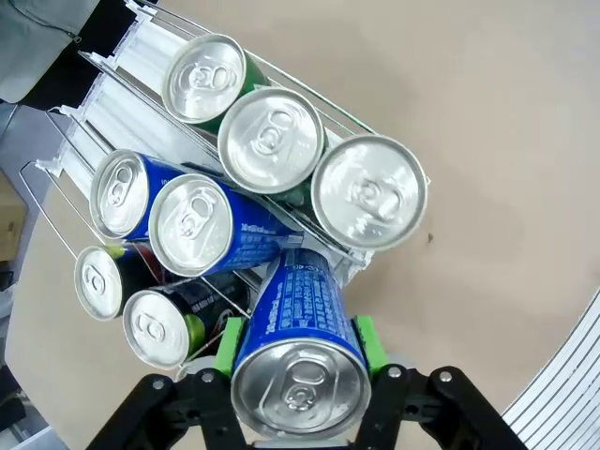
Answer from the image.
Which is at a greater distance from the camera, the spot at (195,100) or the spot at (514,222)? Use a full sentence. In terms of distance to the camera, between the spot at (195,100) and the spot at (514,222) the larger belongs to the spot at (514,222).
Which is at a greater distance from the camera, the spot at (504,415) or the spot at (290,77)? Use a full sentence. In terms of distance to the camera, between the spot at (504,415) and the spot at (290,77) the larger belongs to the spot at (504,415).
Which is at a greater distance from the camera, the spot at (433,32) or the spot at (187,112)? Use a full sentence. In terms of distance to the camera, between the spot at (433,32) and the spot at (187,112) the larger belongs to the spot at (433,32).
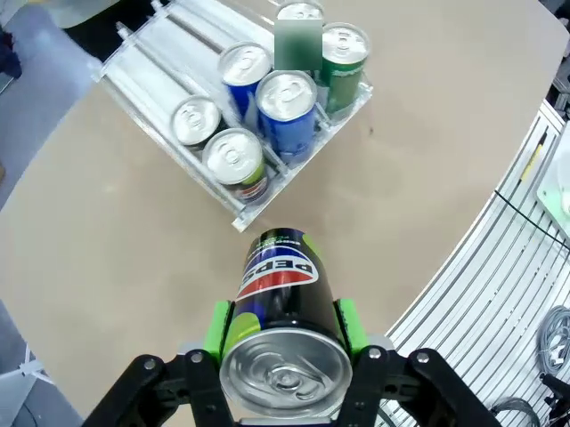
Which is at a greater distance from the camera, the spot at (485,227) or the spot at (437,221)? Use a full sentence. In terms of distance to the camera, between the spot at (485,227) and the spot at (437,221) the larger belongs to the spot at (485,227).
Which is at a greater distance from the camera, the spot at (54,241) or the spot at (517,205)? Use a full sentence. In terms of distance to the camera, between the spot at (54,241) and the spot at (517,205) the larger belongs to the spot at (517,205).
Which is at a greater distance from the camera, the spot at (287,92) or the spot at (153,146)? Use a full sentence. In terms of distance to the camera, between the spot at (287,92) and the spot at (153,146) the larger belongs to the spot at (153,146).
